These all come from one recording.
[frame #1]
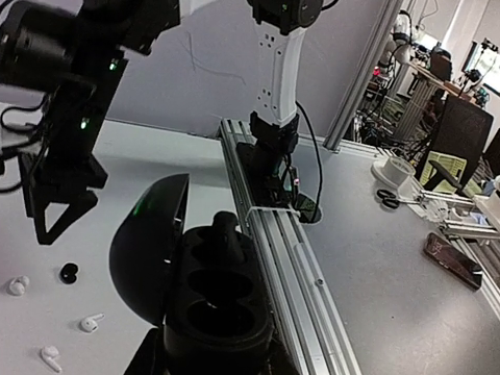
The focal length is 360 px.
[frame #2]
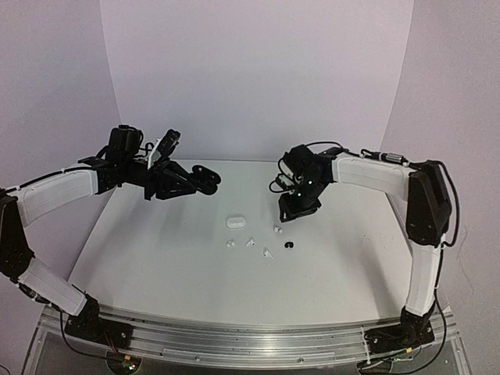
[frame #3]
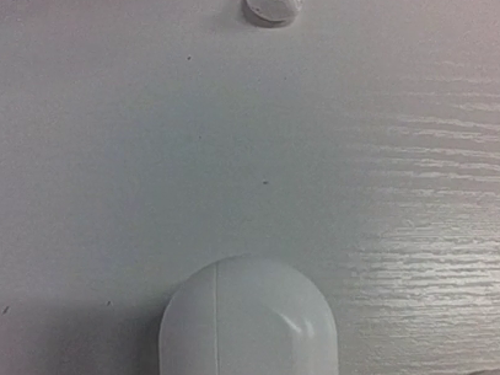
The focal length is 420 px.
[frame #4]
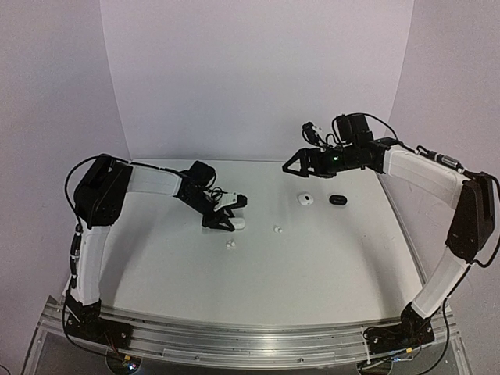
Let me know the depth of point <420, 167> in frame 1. 185.3 centimeters
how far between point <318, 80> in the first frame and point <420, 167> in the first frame 129.8 centimeters
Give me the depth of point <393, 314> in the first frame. 53.3 centimeters
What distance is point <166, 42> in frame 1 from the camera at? 68.9 centimeters
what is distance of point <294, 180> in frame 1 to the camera 71.7 centimeters
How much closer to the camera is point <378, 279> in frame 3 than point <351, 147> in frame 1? 89.5 centimeters
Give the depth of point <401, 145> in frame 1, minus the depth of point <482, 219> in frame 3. 300.2 centimeters
